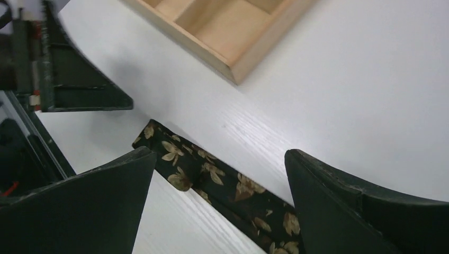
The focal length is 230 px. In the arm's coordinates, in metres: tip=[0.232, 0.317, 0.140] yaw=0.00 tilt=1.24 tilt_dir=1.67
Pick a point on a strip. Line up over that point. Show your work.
Strip: at (254, 210)
Going straight down, the gripper lands at: (248, 177)
Offset right in the image ~ 0.008 m
Offset up in the image ~ -0.035 m
Image right, in the arm's axes = (cos(yaw), sin(yaw)) = (cos(0.00), sin(0.00)) = (1.000, 0.000)
Image up, in the arm's axes = (-sin(yaw), cos(yaw)) = (0.000, 1.000)
Move = offset right * image right + offset up * image up = 0.008 * (1.000, 0.000) + (-0.035) * (0.000, 1.000) = (0.008, -0.035) m
Goal = tip + move = (0.232, 0.317) + (0.008, -0.035) = (0.240, 0.282) m
Distance to move = sqrt(0.008**2 + (-0.035)**2) = 0.036 m
Lined up already (within 0.02 m)? 0.036 >= 0.02, so no
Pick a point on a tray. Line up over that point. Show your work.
Tray: at (230, 30)
Going straight down, the gripper lands at: (248, 177)
Offset right in the image ~ -0.019 m
Offset up in the image ~ 0.210 m
Image right, in the arm's axes = (cos(yaw), sin(yaw)) = (cos(0.00), sin(0.00)) = (1.000, 0.000)
Image up, in the arm's axes = (-sin(yaw), cos(yaw)) = (0.000, 1.000)
Move = offset right * image right + offset up * image up = -0.019 * (1.000, 0.000) + 0.210 * (0.000, 1.000) = (-0.019, 0.210) m
Goal = tip + move = (0.232, 0.317) + (-0.019, 0.210) = (0.213, 0.527) m
Distance to move = sqrt((-0.019)**2 + 0.210**2) = 0.211 m
Lined up already (within 0.02 m)? 0.211 >= 0.02, so no
